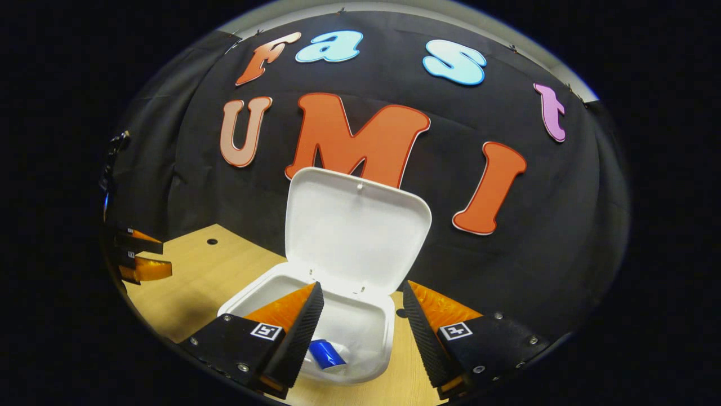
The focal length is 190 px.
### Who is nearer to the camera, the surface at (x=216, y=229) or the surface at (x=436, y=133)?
The surface at (x=436, y=133).

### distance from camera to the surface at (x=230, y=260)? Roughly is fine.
52cm.

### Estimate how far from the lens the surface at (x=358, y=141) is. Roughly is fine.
40cm.

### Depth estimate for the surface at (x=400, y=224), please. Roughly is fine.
20cm.

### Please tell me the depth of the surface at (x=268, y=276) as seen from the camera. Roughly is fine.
23cm.

